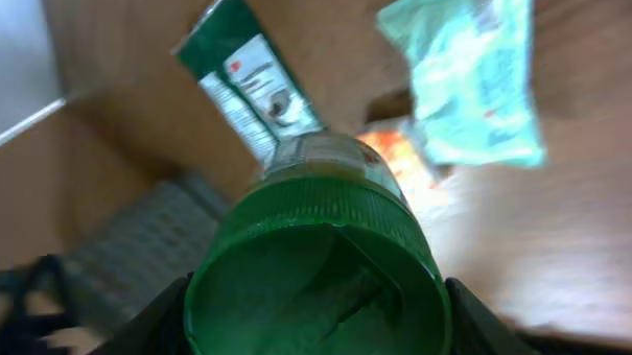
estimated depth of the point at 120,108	24.3 in
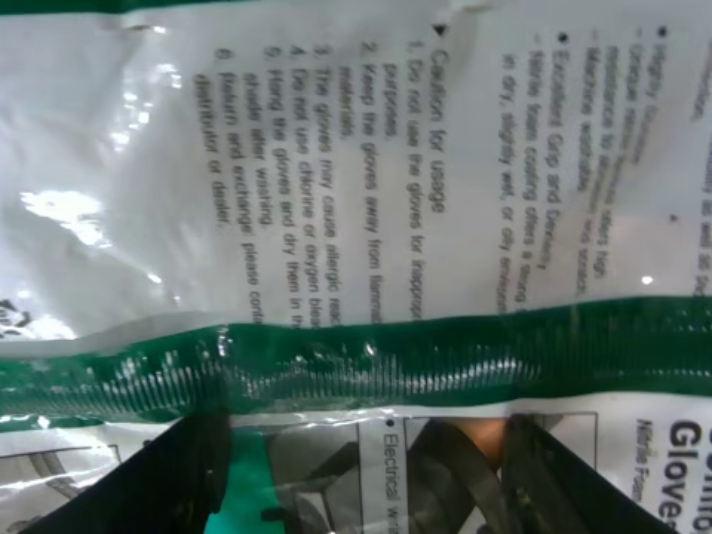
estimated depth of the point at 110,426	3.6 in
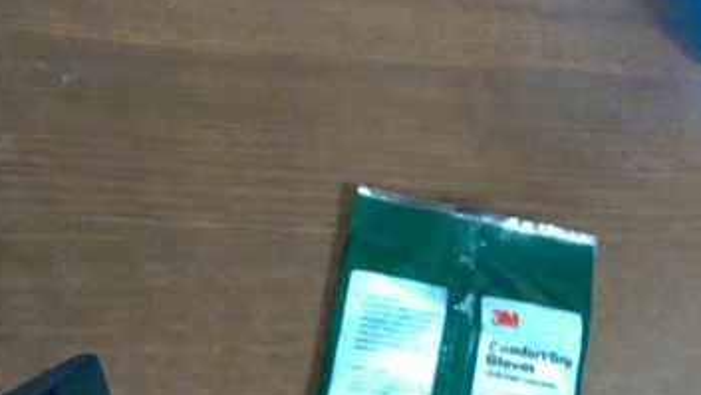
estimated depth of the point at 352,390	12.9 in
